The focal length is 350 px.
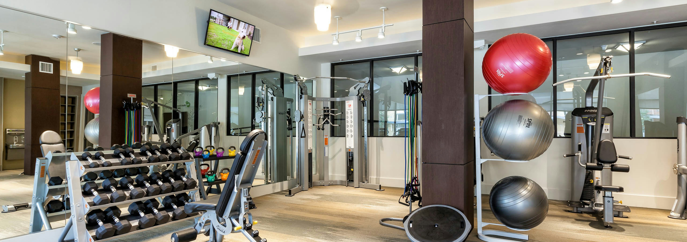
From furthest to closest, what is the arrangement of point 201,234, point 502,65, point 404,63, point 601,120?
1. point 404,63
2. point 601,120
3. point 201,234
4. point 502,65

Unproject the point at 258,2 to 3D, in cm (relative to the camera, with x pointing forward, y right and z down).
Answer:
(500, -122, -169)

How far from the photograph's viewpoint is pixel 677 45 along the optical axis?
4812 mm

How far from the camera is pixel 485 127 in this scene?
3.03m

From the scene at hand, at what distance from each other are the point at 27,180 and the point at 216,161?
2048mm

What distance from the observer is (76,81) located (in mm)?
3412

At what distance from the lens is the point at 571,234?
356 centimetres

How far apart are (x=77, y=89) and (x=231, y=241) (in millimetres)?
2127

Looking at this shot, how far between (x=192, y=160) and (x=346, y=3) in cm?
295

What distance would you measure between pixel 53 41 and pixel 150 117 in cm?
116

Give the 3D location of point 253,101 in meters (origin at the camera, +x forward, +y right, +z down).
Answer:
(5.59, -1.45, -0.32)

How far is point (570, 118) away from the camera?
538 cm

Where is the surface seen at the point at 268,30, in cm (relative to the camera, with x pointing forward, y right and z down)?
(591, -127, -153)

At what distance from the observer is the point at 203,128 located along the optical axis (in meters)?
4.74

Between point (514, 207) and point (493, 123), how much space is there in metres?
0.73

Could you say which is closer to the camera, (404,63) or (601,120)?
(601,120)

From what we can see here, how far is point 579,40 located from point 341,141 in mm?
4376

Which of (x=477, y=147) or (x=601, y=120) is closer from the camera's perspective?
(x=477, y=147)

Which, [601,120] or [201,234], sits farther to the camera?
[601,120]

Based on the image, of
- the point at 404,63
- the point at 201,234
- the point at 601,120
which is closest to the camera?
the point at 201,234

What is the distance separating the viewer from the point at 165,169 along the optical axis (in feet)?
13.5

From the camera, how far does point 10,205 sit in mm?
2930

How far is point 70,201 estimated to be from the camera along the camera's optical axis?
2.93 meters
